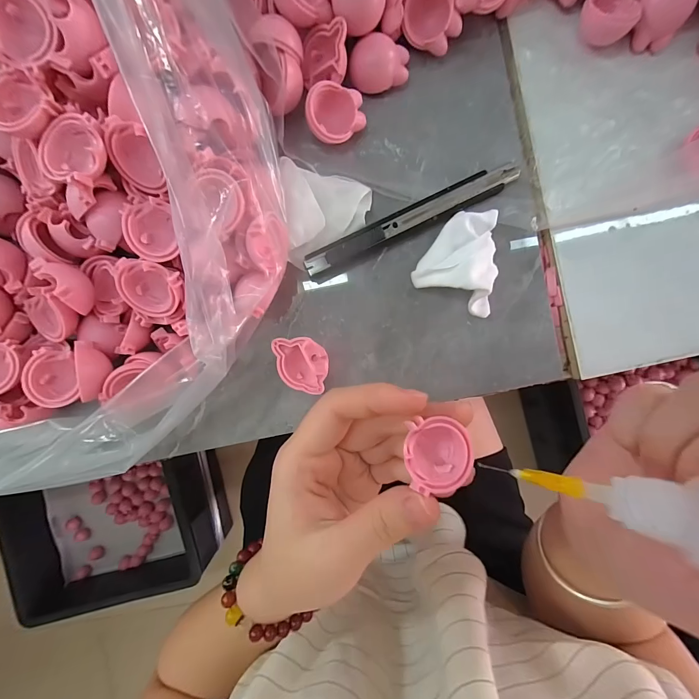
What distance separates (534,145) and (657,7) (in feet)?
0.283

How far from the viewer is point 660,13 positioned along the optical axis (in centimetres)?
18.2

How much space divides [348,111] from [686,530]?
0.733 feet

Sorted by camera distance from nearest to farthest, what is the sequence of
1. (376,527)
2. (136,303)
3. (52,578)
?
(376,527), (136,303), (52,578)

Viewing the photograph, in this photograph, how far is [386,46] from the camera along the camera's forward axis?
18.7cm

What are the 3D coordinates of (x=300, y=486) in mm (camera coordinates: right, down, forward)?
(-22, 62, 152)

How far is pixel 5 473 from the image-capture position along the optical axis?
0.603ft

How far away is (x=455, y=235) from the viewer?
0.193 metres

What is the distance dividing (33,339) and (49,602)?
968 mm

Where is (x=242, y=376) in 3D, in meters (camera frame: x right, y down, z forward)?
(-0.065, 0.017, 0.205)

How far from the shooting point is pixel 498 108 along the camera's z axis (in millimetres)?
200

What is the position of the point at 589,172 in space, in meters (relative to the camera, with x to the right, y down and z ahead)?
(0.144, -0.105, 0.200)

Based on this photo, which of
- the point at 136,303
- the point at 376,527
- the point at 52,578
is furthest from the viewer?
the point at 52,578

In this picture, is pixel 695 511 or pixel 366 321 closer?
pixel 695 511

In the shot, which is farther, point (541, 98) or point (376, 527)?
point (541, 98)

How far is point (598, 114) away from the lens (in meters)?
0.197

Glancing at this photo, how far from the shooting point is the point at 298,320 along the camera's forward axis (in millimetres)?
204

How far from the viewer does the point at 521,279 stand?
0.202 m

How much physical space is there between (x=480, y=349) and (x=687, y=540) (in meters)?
0.126

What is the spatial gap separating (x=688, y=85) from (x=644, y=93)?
2.7 centimetres

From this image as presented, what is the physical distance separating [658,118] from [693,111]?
0.071 ft

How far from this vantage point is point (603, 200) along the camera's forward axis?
19.9 cm

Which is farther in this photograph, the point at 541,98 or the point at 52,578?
the point at 52,578
